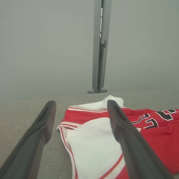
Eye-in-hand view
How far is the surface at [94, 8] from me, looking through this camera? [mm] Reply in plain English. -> By my estimate, the surface at [94, 8] is 575mm from the camera.
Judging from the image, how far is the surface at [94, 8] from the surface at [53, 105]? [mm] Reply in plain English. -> Going straight from the surface at [94, 8] to the surface at [53, 105] covers 605mm.
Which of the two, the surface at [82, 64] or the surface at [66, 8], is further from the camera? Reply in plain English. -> Comparing the surface at [66, 8] and the surface at [82, 64], the more distant object is the surface at [82, 64].
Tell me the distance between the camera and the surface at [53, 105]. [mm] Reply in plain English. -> The photo places the surface at [53, 105] at a depth of 98mm.
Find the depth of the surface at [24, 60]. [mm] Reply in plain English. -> The estimated depth of the surface at [24, 60] from the camera is 627mm.
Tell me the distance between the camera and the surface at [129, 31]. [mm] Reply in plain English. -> The camera is separated from the surface at [129, 31] by 648mm.
